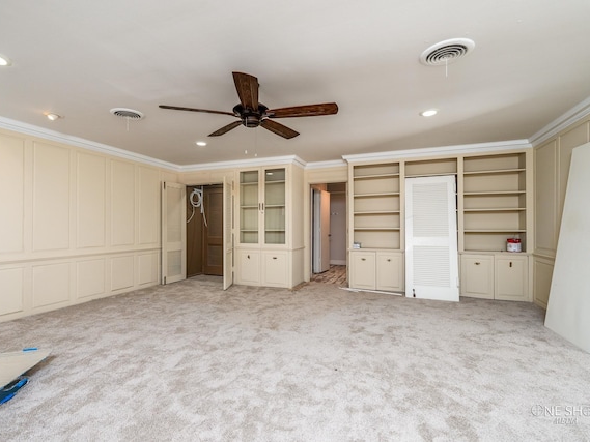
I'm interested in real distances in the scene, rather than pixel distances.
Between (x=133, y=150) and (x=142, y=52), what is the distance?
3.23 meters

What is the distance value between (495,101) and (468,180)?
2.22 m

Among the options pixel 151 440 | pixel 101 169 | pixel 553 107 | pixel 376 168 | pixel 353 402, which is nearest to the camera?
pixel 151 440

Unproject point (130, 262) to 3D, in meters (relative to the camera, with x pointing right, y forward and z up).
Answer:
(-2.94, 5.01, -0.74)

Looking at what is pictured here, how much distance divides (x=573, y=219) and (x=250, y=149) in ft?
14.0

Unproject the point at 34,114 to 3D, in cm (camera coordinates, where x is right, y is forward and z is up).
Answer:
(-300, 320, 123)

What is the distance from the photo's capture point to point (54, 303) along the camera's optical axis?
386 centimetres

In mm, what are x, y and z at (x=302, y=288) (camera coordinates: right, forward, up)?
(125, 5378, -1253)

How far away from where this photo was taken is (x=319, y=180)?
5.98 m

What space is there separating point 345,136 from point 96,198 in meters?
3.98

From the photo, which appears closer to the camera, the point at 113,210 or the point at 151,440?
the point at 151,440

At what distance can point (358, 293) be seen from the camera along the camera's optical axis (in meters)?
5.00

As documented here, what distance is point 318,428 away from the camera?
167cm

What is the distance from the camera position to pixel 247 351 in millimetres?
2667

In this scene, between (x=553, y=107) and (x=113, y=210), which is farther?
(x=113, y=210)

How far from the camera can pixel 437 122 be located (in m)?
3.69

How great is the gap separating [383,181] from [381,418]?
4410 mm

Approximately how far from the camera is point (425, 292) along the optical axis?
4755mm

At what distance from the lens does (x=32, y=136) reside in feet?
12.0

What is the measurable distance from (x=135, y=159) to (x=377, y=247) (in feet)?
15.6

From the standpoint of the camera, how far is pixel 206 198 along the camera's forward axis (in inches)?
274

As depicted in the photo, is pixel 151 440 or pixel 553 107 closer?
pixel 151 440

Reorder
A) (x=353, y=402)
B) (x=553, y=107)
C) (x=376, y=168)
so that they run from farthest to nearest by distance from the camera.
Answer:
(x=376, y=168) → (x=553, y=107) → (x=353, y=402)
